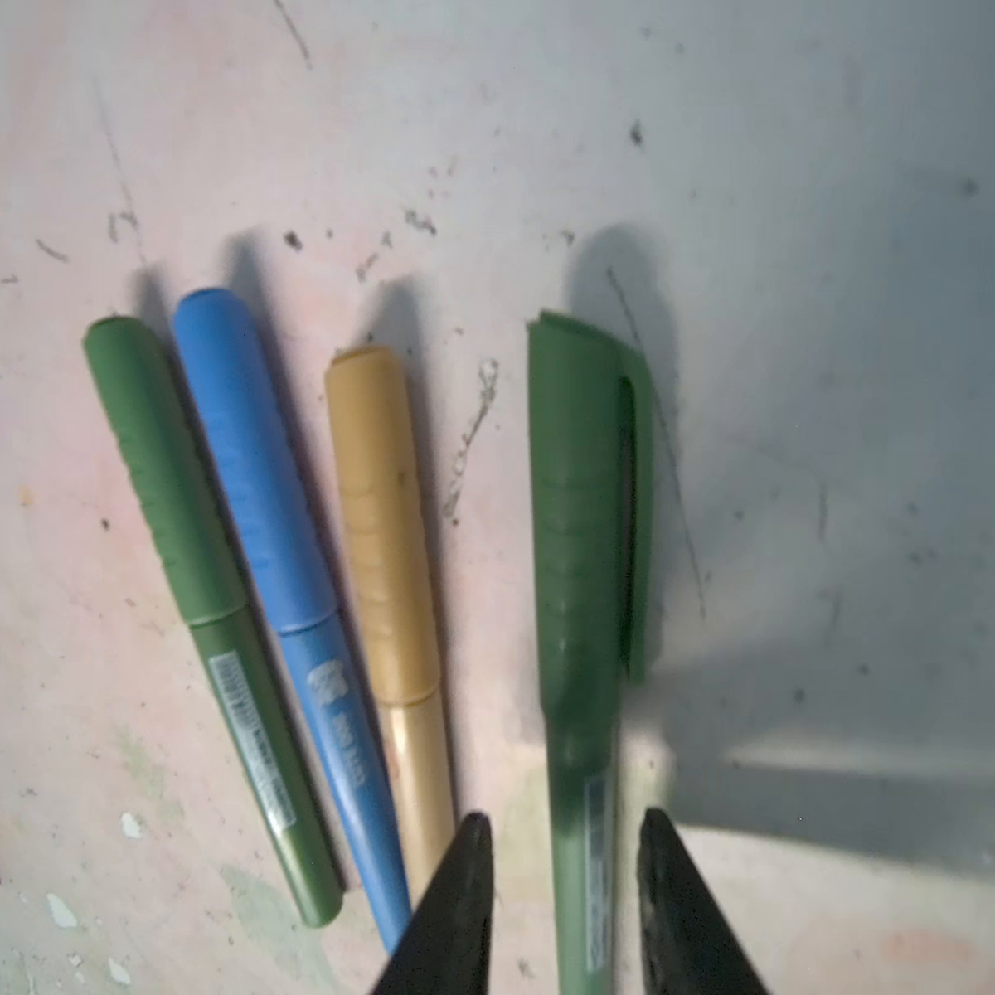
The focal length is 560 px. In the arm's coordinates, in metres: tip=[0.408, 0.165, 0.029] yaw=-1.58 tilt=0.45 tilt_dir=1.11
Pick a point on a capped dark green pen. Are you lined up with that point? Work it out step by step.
Capped dark green pen: pixel (588, 535)
Where the gripper would land: (560, 823)
Error right in the picture ≈ 0.006 m
Error up in the picture ≈ 0.050 m
Picture right, in the arm's axes = (cos(yaw), sin(yaw)) = (cos(-1.58), sin(-1.58)) = (-0.009, -1.000)
Picture up, in the arm's axes = (-sin(yaw), cos(yaw)) = (1.000, -0.009)
Move = error right × picture right + error up × picture up = 0.006 × (-0.009, -1.000) + 0.050 × (1.000, -0.009) = (0.050, -0.006) m
Goal = tip + move = (0.408, 0.165) + (0.050, -0.006) = (0.458, 0.159) m
Distance to move = √(0.050² + (-0.006)²) = 0.050 m
Lined up (within 0.02 m)? 0.050 ≥ 0.02, so no
